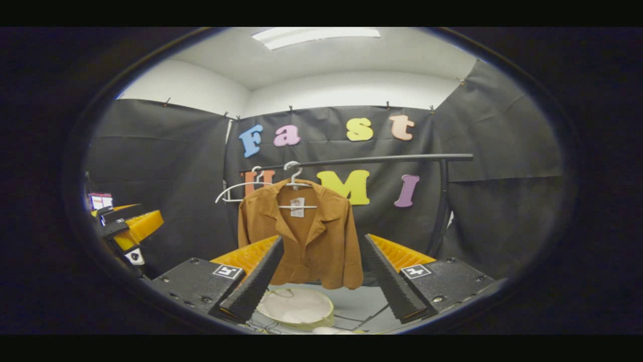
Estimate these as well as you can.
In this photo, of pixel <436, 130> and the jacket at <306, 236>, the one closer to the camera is the jacket at <306, 236>.
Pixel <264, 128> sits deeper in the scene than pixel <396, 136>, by 195 mm.
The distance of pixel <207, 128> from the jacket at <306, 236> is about 1227 mm.
